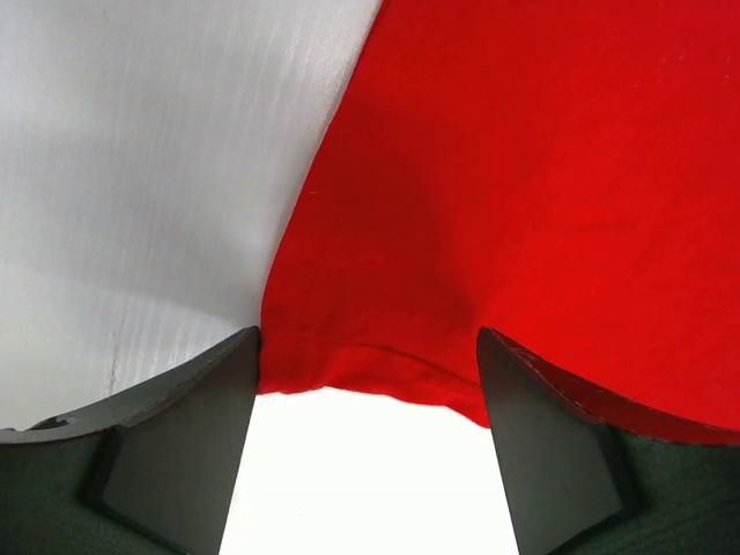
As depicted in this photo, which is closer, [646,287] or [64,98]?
[64,98]

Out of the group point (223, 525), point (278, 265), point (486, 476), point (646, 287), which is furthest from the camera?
point (486, 476)

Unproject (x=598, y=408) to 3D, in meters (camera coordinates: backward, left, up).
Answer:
(-0.081, -0.041, -0.022)

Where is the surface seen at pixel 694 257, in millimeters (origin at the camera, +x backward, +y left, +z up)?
(-169, -121, 10)

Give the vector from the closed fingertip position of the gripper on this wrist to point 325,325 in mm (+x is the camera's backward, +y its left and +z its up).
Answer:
(-5, 14, 3)

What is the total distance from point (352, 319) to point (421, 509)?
0.343 ft

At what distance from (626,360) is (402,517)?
118mm

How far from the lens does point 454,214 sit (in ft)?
0.478

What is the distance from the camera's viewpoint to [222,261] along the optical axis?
5.50 inches

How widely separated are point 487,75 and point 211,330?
0.379ft

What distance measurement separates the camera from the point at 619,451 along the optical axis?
64 mm

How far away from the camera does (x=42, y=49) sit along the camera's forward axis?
0.360 ft

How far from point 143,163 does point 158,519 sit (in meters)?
0.091

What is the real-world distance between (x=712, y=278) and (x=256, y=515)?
0.206 metres

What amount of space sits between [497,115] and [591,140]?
0.110 ft

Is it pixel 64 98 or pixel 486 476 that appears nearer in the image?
pixel 64 98

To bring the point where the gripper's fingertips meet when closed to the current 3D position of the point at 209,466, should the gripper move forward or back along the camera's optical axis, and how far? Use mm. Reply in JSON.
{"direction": "back", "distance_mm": 46}

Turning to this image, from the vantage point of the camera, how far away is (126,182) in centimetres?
12.6

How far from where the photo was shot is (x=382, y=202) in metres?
0.140

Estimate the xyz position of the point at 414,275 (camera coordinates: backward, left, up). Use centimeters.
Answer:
(-15.3, -1.4, 0.3)

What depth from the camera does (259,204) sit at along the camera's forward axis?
0.134 meters

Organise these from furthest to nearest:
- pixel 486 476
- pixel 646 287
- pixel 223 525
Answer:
pixel 486 476, pixel 646 287, pixel 223 525

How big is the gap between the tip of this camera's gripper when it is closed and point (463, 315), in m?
0.037

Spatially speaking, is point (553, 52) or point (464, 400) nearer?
point (553, 52)

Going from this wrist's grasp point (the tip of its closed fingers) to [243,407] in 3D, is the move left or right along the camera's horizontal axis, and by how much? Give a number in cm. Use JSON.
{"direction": "left", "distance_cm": 3.5}

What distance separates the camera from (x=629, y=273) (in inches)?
6.57

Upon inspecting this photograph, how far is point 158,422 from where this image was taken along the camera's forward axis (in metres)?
0.079
